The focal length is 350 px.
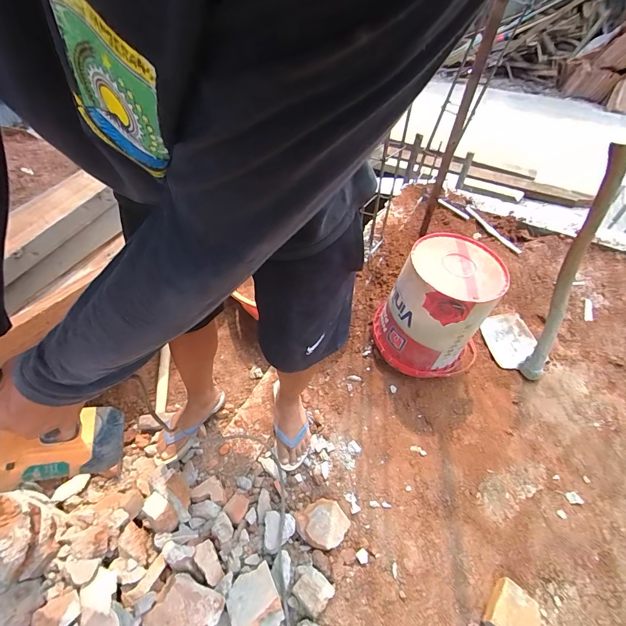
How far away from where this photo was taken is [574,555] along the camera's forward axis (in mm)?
894

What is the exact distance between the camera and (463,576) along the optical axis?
84.9 centimetres

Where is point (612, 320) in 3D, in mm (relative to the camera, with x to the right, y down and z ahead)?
(1180, 30, 1398)

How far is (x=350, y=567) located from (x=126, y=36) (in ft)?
3.410

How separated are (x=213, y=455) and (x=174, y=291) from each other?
2.859ft

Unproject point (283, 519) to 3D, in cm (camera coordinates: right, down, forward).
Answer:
(-7.3, 51.1, 85.0)

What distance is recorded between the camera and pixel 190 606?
0.691 m

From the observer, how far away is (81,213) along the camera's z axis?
3.401ft

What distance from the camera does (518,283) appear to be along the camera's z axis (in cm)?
150.8

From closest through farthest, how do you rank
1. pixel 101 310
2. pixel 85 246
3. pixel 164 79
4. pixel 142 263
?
pixel 164 79 → pixel 142 263 → pixel 101 310 → pixel 85 246

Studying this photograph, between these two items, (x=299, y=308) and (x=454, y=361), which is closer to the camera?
(x=299, y=308)

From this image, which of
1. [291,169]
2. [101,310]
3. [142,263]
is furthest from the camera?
[101,310]

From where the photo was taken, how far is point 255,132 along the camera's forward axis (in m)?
0.154

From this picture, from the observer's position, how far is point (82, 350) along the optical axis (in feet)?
0.996

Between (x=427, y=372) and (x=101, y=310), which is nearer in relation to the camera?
(x=101, y=310)

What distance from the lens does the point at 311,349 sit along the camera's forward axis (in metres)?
0.633

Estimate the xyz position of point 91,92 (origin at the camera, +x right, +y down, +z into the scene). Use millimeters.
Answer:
(-112, -111, 177)

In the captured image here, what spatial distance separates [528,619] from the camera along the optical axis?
0.761 meters

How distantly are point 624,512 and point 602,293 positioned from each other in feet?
3.044

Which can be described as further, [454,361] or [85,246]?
[454,361]

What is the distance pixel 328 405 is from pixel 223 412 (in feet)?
1.094

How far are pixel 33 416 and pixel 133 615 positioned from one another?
2.093 ft

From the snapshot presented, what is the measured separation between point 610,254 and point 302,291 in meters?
1.867
